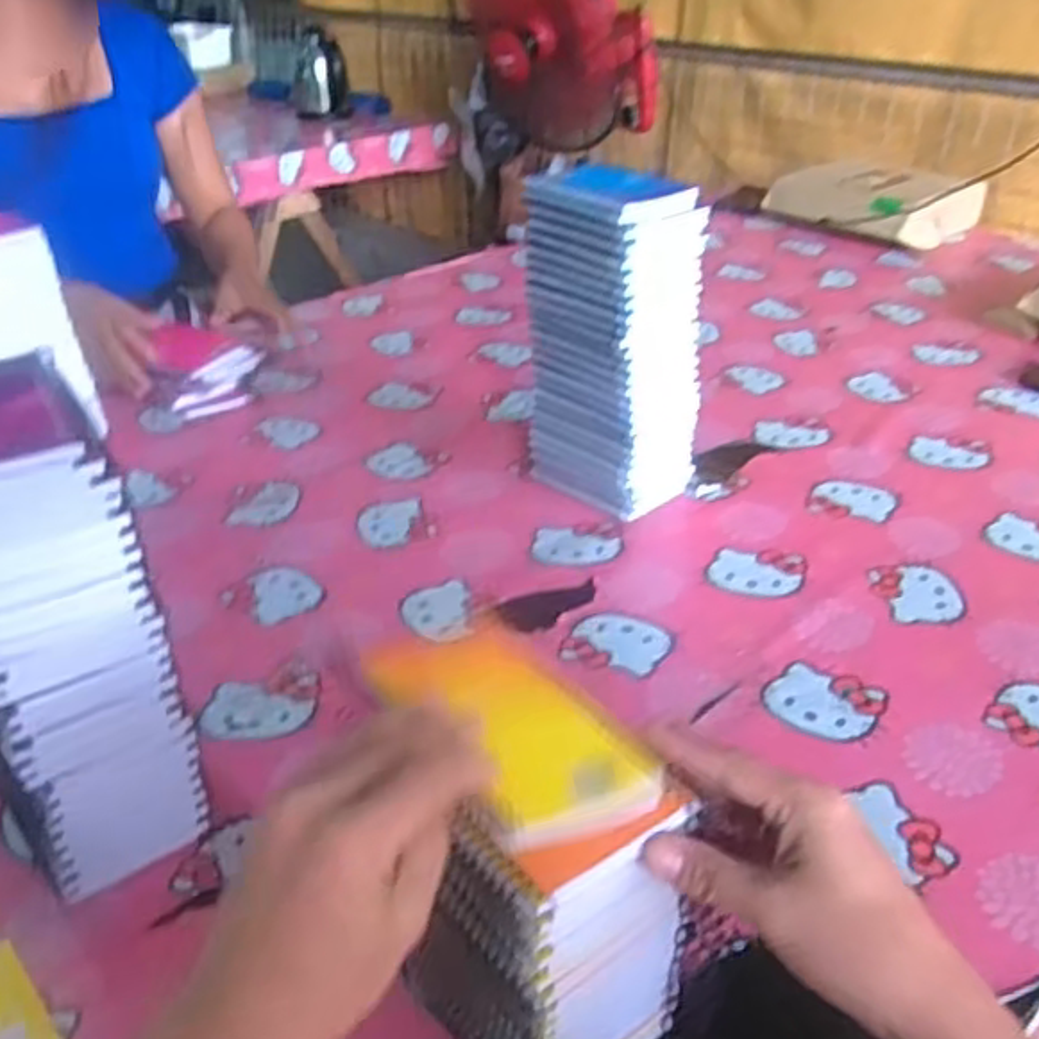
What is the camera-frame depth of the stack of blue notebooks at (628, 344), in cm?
95.5
